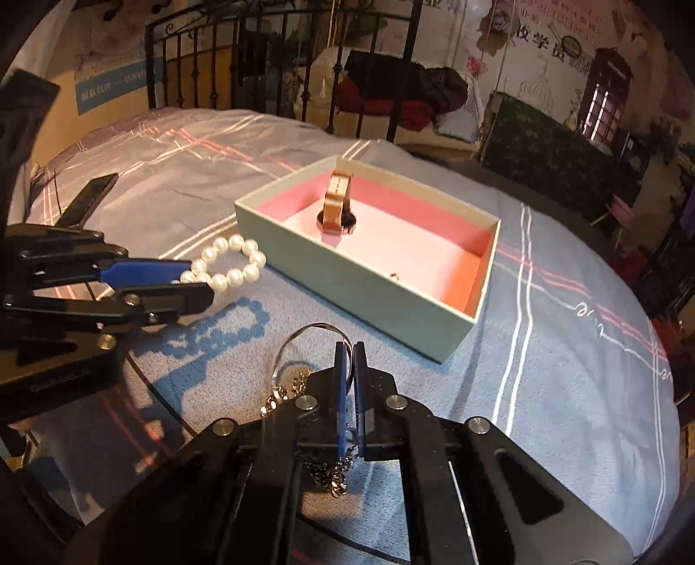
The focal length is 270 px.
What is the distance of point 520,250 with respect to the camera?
0.958 feet

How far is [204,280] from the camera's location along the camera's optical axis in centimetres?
13.5

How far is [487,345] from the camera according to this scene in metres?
0.187

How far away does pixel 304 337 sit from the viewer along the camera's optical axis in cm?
17.6

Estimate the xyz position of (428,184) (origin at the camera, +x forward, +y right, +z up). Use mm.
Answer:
(376, 124, 145)

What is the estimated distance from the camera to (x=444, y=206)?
0.256 m

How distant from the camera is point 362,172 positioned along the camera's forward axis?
286 millimetres

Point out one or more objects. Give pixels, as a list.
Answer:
- bracelet (230, 263)

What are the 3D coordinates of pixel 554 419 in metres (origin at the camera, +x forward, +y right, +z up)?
(0.142, 0.164, -0.110)

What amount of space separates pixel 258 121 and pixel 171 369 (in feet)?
1.950

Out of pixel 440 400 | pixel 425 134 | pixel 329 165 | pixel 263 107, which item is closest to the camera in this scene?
pixel 440 400

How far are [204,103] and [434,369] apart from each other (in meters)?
1.356

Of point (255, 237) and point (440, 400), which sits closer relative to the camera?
point (440, 400)

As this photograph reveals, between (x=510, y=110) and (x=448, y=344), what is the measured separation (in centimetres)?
243.0

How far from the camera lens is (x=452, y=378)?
0.549 ft

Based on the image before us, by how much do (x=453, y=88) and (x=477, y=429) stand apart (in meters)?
1.916

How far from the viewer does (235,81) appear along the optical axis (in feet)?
2.737

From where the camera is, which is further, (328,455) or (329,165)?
(329,165)
